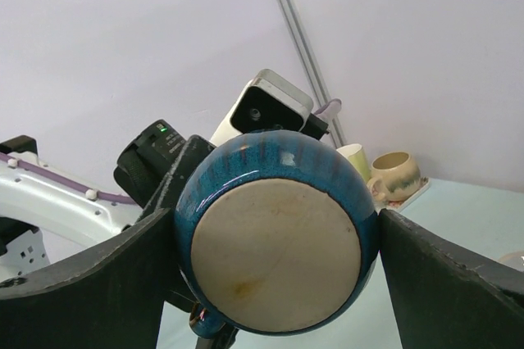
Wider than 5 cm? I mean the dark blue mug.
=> yes
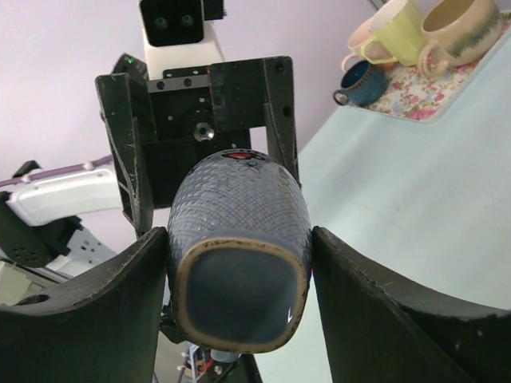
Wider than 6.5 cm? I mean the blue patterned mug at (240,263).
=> no
